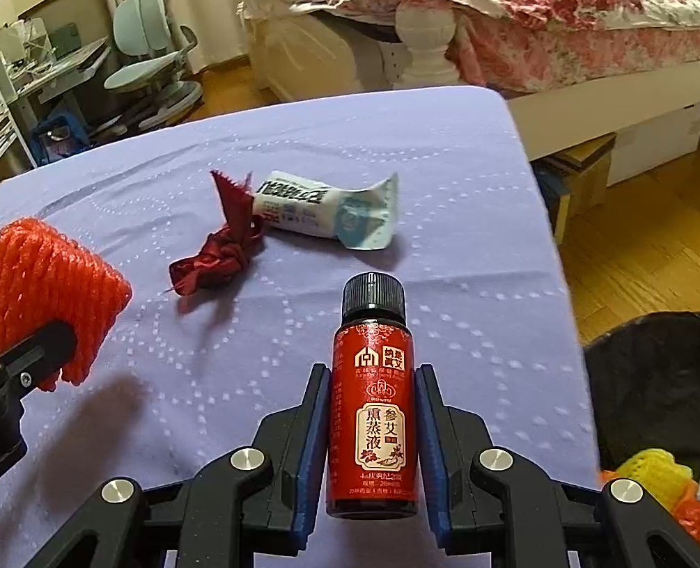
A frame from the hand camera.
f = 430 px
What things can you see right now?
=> I can see a red bottle, a white and teal tube, a dark red piece of fabric, a red woven object, a table with a purple cloth, a chair and a bed.
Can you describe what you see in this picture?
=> My gripper is around a small red bottle with a black cap at a table with a pale purple cloth, with a bed and a desk chair in the background.
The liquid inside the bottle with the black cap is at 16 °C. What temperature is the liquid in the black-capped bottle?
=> 16 °C.
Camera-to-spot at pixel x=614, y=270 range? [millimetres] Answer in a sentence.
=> The z-distance from the camera to the spot at pixel x=614, y=270 is 898 mm.
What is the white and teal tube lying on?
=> The purple tablecloth.
